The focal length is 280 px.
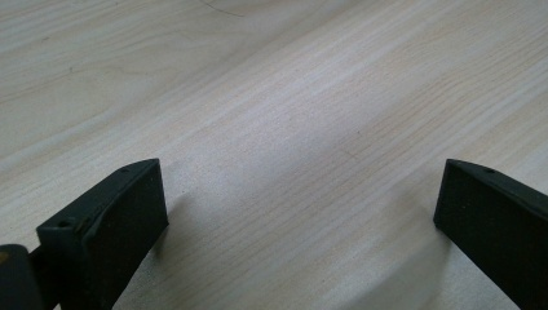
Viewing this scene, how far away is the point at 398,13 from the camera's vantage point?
143 mm

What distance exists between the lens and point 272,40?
0.441ft

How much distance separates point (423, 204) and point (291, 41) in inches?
3.61

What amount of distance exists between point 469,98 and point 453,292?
0.081m

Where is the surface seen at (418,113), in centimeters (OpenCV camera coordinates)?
(6.1, -1.8, 11.7)

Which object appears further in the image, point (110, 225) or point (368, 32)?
point (368, 32)

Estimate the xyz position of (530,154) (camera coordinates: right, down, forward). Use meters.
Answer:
(0.101, 0.000, 0.109)

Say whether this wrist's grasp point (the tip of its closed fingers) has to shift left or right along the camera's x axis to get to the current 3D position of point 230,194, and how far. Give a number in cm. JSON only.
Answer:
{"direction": "left", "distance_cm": 2.6}

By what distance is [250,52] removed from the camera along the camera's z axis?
131 mm

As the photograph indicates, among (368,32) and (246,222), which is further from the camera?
(368,32)

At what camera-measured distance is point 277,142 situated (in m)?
0.111

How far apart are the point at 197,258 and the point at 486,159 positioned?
114mm

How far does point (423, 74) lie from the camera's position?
12.6cm

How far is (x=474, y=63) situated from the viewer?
129 mm

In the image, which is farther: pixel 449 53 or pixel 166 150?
pixel 449 53

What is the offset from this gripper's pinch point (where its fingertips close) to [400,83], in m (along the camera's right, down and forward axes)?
(0.046, -0.038, 0.011)

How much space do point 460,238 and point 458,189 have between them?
14 mm

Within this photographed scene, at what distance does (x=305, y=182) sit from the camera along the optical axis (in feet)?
0.340

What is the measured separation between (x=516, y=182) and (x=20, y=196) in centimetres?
15.6

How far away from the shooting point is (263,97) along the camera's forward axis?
0.394 feet

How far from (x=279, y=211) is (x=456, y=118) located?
8.4cm

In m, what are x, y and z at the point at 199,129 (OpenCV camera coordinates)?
(-0.030, -0.010, 0.113)

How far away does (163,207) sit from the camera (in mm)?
86

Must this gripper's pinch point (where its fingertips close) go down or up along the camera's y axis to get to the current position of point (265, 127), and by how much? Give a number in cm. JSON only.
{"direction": "up", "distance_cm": 1.8}

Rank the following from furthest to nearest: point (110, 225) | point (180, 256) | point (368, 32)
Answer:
point (368, 32) > point (180, 256) > point (110, 225)

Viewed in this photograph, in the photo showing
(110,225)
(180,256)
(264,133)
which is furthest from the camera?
(264,133)

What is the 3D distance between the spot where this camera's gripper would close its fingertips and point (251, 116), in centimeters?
3.0
